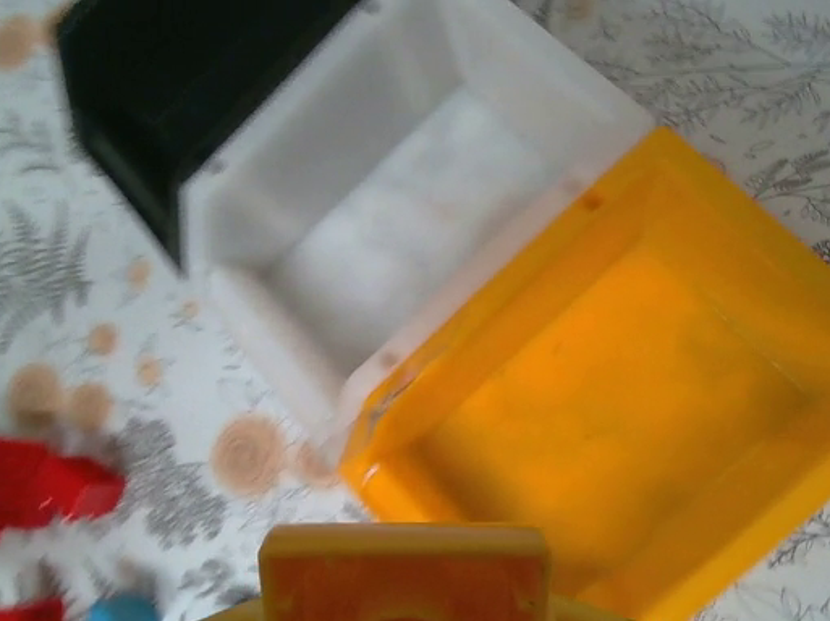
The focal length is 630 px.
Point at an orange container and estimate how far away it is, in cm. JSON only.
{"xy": [665, 384], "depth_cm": 27.3}
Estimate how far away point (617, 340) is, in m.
0.28
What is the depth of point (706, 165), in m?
0.21
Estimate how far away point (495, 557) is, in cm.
6.6
